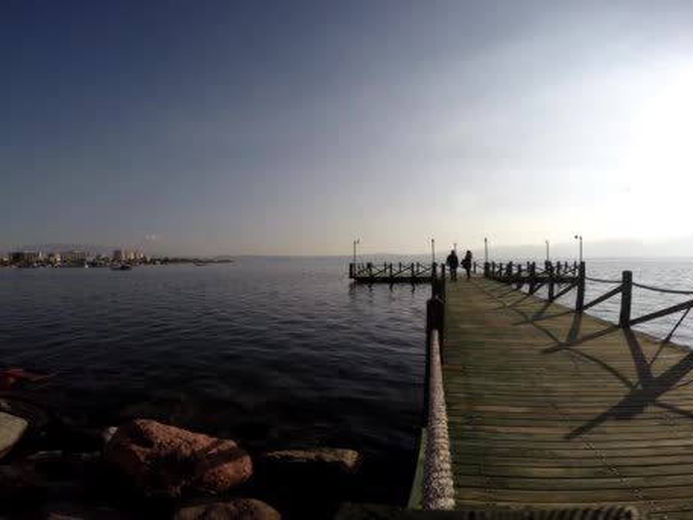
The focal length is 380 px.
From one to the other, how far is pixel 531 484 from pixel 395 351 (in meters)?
10.4

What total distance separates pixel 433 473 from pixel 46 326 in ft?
73.7

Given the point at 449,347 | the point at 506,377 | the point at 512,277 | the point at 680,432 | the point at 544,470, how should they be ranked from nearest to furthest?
1. the point at 544,470
2. the point at 680,432
3. the point at 506,377
4. the point at 449,347
5. the point at 512,277

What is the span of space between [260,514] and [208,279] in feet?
201

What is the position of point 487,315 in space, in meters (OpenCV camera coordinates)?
(4.99, 2.04, 14.22)

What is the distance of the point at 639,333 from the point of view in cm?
1095

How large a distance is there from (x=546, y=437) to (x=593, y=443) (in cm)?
49

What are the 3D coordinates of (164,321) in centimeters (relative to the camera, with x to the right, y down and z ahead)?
(-990, 339, 1984)

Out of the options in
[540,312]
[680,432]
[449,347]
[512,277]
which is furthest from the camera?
[512,277]

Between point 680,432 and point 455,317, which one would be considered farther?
point 455,317

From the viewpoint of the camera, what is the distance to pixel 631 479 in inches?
162

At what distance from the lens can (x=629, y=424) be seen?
212 inches

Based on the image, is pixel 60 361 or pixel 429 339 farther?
pixel 60 361

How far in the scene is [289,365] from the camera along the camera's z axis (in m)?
12.4

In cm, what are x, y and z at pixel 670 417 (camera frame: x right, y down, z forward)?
(443, 218, 565)

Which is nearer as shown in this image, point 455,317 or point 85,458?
point 85,458

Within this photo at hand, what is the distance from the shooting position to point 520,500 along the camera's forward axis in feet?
12.2

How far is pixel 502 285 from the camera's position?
28062 millimetres

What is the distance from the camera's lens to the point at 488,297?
19945 millimetres

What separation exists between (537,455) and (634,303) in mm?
34572

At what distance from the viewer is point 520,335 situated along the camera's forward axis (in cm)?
1093

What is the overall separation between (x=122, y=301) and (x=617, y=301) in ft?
135

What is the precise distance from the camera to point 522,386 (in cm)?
678
